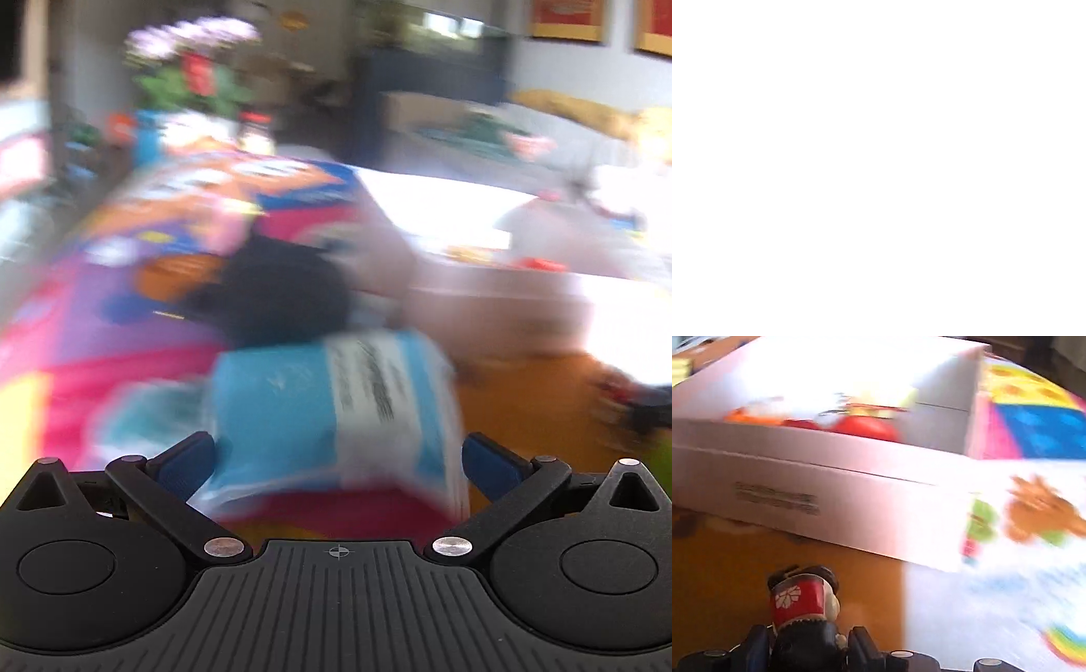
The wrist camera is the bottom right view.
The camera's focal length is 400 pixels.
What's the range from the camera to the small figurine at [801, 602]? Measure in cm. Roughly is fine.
13 cm
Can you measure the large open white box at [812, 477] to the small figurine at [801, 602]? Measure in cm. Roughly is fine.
8 cm
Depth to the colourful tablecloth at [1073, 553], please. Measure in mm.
213 mm
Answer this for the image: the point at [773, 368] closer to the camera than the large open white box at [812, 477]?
No
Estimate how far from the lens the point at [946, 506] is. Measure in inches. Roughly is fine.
7 in
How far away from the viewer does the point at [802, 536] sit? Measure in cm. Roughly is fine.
23 cm
